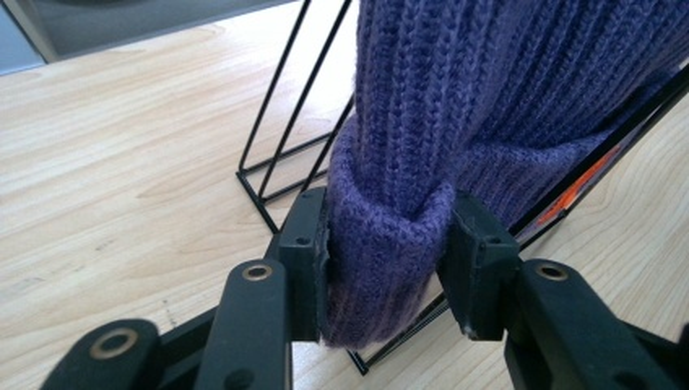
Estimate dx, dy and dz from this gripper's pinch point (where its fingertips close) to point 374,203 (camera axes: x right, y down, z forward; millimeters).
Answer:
(-3, -5, -32)

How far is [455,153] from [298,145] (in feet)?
0.70

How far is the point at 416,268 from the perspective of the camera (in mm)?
83

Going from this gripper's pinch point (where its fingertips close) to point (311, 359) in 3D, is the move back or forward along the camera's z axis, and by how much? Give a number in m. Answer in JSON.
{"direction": "forward", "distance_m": 0.082}

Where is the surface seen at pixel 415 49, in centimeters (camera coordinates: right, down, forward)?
(1.3, -2.7, 6.5)

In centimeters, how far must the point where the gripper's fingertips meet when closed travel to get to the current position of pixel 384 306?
3.2

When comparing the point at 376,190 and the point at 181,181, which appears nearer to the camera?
the point at 376,190

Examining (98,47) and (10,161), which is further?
(98,47)

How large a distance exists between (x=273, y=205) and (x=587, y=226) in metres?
0.23

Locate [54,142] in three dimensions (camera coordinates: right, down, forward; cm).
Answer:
(-21.9, -4.0, 26.4)

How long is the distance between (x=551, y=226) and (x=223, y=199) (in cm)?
23.6

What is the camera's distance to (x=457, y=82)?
0.226ft

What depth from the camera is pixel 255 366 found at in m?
0.05

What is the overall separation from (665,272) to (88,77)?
0.48m

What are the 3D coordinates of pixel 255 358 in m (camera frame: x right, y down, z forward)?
(-0.013, 0.023, 0.050)

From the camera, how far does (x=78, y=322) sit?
195 millimetres

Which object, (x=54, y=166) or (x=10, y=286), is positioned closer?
(x=10, y=286)

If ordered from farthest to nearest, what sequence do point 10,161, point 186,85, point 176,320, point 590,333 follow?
1. point 186,85
2. point 10,161
3. point 176,320
4. point 590,333

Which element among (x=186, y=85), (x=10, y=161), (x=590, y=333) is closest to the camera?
(x=590, y=333)

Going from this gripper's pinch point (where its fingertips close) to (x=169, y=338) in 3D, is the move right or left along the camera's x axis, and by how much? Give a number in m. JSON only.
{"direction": "left", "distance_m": 0.040}

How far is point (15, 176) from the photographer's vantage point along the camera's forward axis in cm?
24.4

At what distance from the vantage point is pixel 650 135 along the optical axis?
327 mm

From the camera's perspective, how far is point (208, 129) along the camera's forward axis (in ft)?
0.93

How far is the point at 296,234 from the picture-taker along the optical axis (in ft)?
0.25

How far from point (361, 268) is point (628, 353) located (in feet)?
0.16

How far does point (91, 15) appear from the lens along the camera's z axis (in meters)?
1.34

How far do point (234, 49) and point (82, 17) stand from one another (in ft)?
4.70
